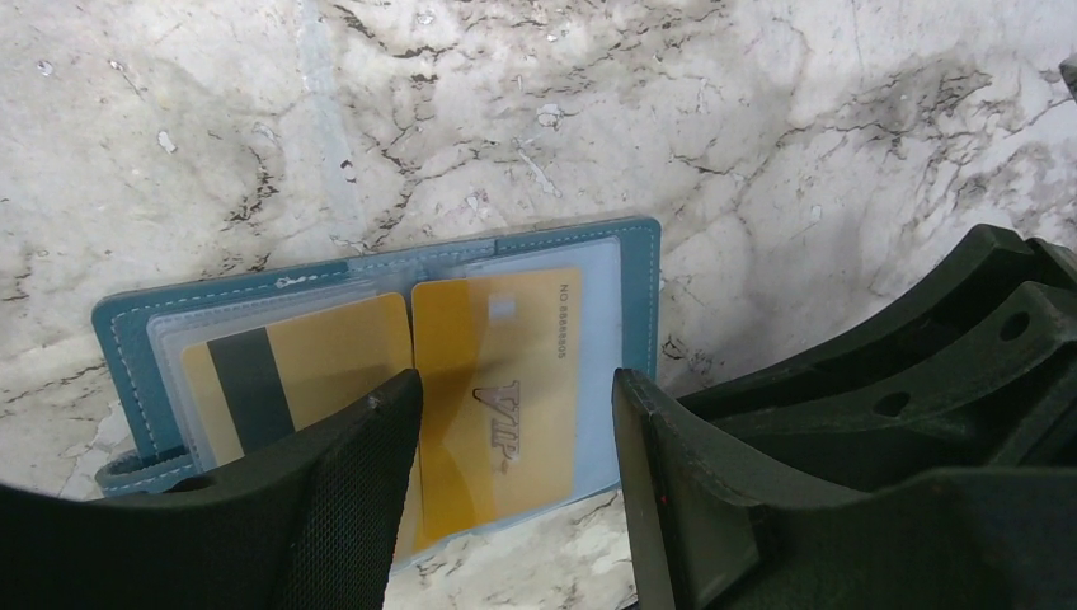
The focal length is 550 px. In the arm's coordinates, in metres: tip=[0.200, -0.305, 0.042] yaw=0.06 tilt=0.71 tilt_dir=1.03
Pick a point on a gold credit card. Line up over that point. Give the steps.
Gold credit card: at (499, 320)
Where the gripper would land: (489, 355)
Error right in the image: about 0.004 m
Error up in the image: about 0.011 m
Image right, in the arm's axes = (cos(yaw), sin(yaw)) = (cos(0.06), sin(0.06)) = (0.998, 0.060)
Image up, in the arm's axes = (-sin(yaw), cos(yaw)) = (-0.060, 0.998)
Move = error right * image right + error up * image up = 0.004 * (0.998, 0.060) + 0.011 * (-0.060, 0.998) = (0.003, 0.011) m
New position = tip + move = (0.200, -0.305) + (0.003, 0.011) = (0.203, -0.294) m
Distance to move = sqrt(0.003^2 + 0.011^2) = 0.011 m
Lined up to begin with (within 0.02 m)? 0.011 < 0.02, so yes
